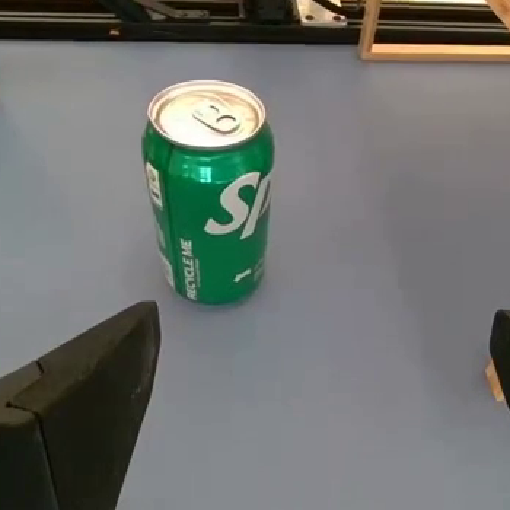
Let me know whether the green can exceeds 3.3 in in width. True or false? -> False.
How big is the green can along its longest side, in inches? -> It measures roughly 5.0 in.
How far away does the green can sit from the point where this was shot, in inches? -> Roughly 8.6 in from the viewpoint.
